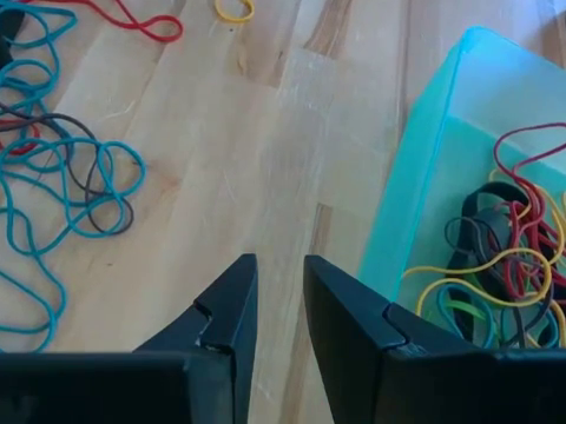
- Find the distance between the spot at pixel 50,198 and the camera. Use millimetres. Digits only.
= 207
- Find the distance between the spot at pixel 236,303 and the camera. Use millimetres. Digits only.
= 74
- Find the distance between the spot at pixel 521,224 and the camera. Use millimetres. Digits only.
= 265
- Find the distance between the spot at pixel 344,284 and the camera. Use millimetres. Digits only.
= 87
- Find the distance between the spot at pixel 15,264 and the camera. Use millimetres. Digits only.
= 190
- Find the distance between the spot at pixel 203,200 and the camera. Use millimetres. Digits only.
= 233
